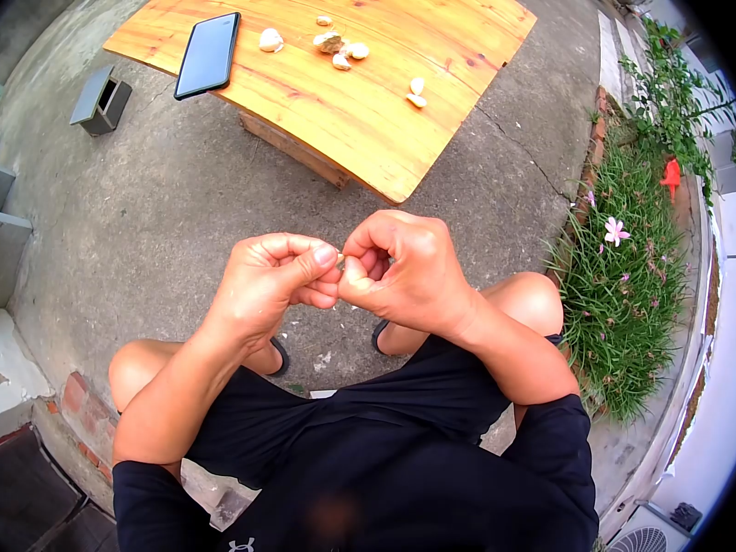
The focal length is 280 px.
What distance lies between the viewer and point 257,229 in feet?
2.477

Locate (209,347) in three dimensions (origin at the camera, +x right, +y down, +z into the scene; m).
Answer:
(-0.135, 0.061, 0.209)

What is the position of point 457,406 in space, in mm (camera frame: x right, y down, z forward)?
(153, 214, 420)

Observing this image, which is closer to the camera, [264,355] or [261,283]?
[261,283]

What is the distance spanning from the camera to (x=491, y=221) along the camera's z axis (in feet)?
2.841

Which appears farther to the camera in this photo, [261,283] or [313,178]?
[313,178]

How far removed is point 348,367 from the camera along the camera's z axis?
2.578ft

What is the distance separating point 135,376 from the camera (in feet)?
0.811

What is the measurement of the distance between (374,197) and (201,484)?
113.9 centimetres

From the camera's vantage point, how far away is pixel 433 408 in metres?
0.426

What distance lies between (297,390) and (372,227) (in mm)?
687

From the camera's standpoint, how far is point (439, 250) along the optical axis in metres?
0.210

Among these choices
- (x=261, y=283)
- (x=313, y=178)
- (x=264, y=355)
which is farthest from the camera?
(x=313, y=178)

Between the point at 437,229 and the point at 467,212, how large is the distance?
714mm

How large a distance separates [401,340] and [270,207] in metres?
0.511

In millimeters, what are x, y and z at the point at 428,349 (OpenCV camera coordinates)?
(115, 137, 510)

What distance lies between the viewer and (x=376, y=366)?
798 mm

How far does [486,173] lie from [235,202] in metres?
0.824

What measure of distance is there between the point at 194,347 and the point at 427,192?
0.783m

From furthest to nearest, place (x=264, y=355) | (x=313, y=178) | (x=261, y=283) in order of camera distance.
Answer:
(x=313, y=178) → (x=264, y=355) → (x=261, y=283)

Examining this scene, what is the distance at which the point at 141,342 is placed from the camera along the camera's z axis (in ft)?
0.931

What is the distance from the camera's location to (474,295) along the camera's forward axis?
25.1 cm
